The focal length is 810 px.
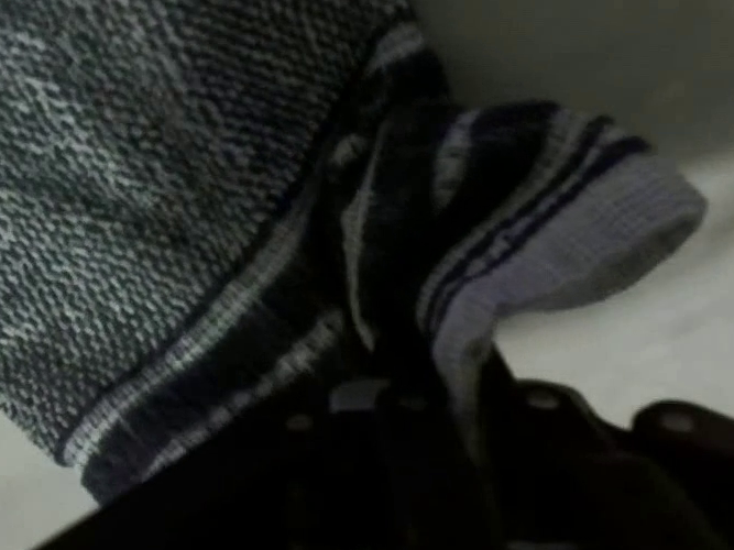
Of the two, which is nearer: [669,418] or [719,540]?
[719,540]

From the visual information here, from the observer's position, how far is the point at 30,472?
0.760ft

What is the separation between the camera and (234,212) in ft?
0.565

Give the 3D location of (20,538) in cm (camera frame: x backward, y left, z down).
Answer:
(-24.2, 10.8, 8.2)

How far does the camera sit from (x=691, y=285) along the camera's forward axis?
0.727 feet

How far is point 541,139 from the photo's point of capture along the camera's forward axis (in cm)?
14.8

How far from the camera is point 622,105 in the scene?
0.196 metres

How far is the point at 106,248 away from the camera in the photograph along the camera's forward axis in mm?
173

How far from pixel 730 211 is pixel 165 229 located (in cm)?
13.9

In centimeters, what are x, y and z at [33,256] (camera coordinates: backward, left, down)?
(-17.4, 7.4, -0.4)

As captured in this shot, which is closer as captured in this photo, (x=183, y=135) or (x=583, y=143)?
(x=583, y=143)

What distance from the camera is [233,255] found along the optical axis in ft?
0.565

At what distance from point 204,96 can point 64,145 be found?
1.26 inches

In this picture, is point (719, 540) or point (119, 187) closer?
point (719, 540)

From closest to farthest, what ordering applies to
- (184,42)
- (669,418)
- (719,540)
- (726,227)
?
(719,540)
(669,418)
(184,42)
(726,227)

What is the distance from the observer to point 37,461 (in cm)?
23.0

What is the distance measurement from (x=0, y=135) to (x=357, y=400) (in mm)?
99

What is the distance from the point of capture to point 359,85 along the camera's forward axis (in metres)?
0.172

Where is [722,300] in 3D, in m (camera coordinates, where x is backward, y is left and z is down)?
(-0.224, -0.093, 0.007)

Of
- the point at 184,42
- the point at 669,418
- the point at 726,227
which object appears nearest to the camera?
the point at 669,418

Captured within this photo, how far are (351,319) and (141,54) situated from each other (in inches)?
2.73

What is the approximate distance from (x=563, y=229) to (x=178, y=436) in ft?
0.309

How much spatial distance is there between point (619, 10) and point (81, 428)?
0.507 ft
